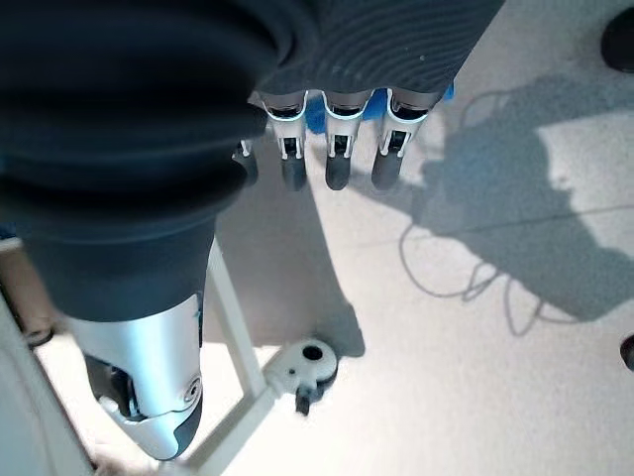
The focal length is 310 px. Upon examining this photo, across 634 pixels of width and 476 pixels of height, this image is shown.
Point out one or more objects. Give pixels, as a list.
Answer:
- caster (302, 366)

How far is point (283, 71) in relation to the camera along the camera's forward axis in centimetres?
7.1

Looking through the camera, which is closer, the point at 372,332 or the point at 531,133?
the point at 531,133

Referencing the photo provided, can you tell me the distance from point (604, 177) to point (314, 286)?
433 mm

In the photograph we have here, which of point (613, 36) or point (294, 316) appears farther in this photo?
point (294, 316)

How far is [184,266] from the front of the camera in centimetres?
6.8

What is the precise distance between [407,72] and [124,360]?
107 millimetres

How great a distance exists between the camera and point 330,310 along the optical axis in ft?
1.941

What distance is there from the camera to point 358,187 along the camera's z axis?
1.624 feet

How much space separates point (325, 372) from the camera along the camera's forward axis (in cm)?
55.2

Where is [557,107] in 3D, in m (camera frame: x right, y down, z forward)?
(0.311, -0.178, 0.379)

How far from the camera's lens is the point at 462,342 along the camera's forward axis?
51.4 cm

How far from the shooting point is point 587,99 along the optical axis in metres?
0.366

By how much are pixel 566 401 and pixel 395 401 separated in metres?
0.263

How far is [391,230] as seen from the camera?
49.9cm

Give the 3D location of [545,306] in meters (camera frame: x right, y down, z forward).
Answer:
(0.350, 0.076, 0.451)

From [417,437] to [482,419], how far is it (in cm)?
12.9

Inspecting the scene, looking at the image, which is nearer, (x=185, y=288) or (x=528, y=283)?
(x=185, y=288)
